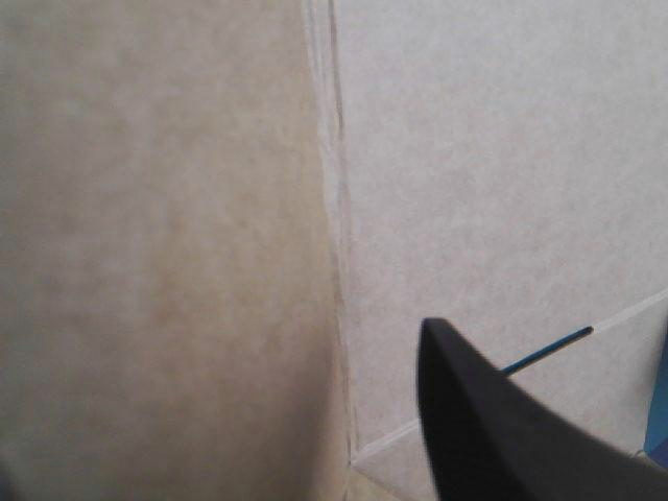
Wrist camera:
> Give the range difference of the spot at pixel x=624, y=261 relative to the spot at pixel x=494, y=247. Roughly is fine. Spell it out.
forty-one millimetres
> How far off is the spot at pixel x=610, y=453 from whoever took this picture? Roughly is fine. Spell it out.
sixty-seven millimetres
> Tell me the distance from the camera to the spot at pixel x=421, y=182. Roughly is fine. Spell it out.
one hundred forty-nine millimetres
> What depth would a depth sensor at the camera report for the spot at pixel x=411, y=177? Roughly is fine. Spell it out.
one hundred forty-seven millimetres
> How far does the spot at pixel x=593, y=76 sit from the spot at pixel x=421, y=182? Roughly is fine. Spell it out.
seventy-three millimetres
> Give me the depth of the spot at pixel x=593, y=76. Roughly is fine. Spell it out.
one hundred seventy-one millimetres
